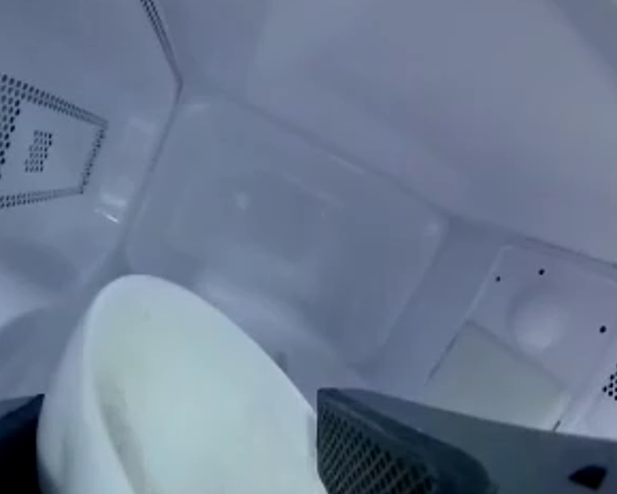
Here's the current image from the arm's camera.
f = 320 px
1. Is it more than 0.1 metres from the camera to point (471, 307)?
Yes
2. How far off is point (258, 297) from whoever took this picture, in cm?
28.8 centimetres, roughly.
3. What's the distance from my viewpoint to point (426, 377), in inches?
Looks like 10.4 inches.
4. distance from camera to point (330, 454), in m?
0.087 metres or so.
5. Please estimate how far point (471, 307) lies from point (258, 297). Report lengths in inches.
They're about 6.9 inches apart.
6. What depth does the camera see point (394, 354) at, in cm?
Estimated at 29.9 centimetres.
